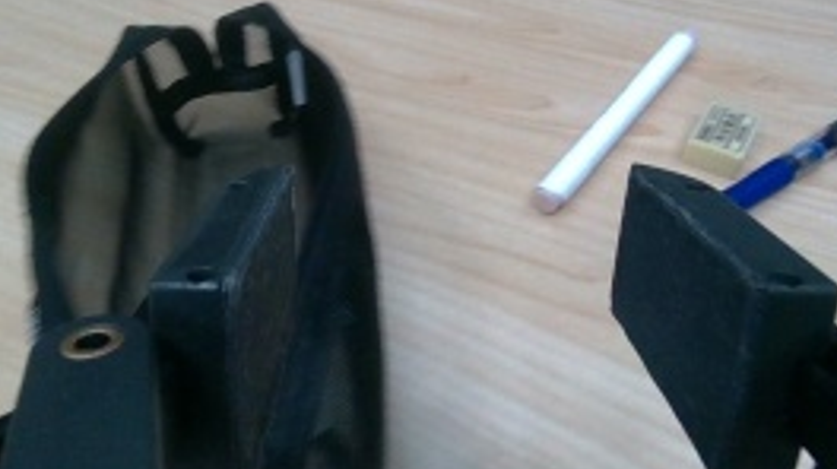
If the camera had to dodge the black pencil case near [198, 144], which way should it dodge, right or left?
right
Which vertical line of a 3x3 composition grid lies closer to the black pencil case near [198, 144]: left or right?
left
